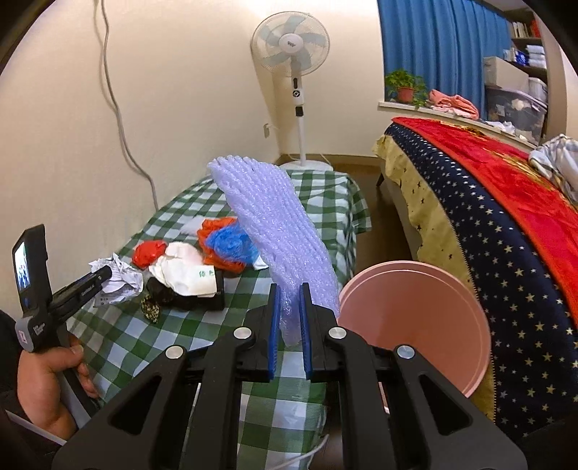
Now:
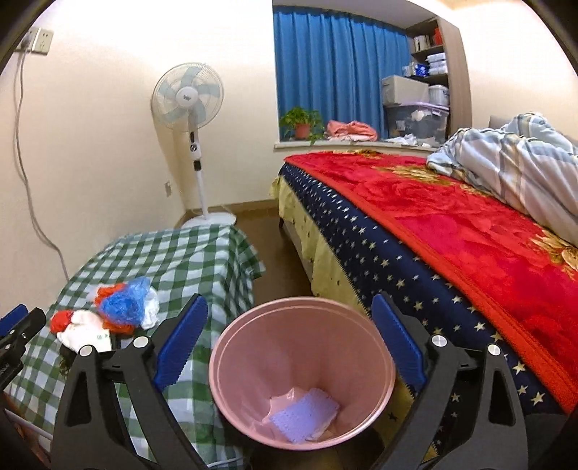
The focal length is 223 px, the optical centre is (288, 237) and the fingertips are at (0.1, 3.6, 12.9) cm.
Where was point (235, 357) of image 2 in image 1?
[352, 309]
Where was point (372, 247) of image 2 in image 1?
[498, 230]
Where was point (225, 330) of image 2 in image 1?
[348, 283]
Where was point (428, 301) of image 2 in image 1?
[539, 295]
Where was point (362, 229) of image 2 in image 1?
[489, 210]
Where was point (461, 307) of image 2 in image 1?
[561, 310]
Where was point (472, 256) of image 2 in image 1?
[572, 266]
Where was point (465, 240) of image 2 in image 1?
[568, 251]
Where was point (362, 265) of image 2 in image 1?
[484, 245]
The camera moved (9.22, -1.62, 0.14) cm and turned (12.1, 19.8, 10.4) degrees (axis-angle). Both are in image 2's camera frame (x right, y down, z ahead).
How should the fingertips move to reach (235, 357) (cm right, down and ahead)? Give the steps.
Match in image 1: (352, 309)
Lens distortion: too large to triangulate
Depth by eye ≈ 30.2 cm
Right of the camera ≈ -8.3 cm
Down from the camera ≈ 18.5 cm
Offset = (right, down, depth) - fingertips = (-8.3, 18.5, 30.2) - (0.1, 3.6, 12.9) = (-8.4, 14.9, 17.3) cm
Is that point where the fingertips would close? no
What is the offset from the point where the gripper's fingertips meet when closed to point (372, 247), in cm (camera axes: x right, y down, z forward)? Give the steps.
Match in image 1: (498, 230)
Lens distortion: too large to triangulate
Depth by eye ≈ 30.5 cm
Right of the camera ≈ 12.2 cm
Down from the camera ≈ 1.4 cm
Offset = (right, down, depth) - fingertips = (12.2, 1.4, 30.5) - (0.1, 3.6, 12.9) = (12.1, -2.2, 17.6) cm
Is that point where the fingertips would close? no
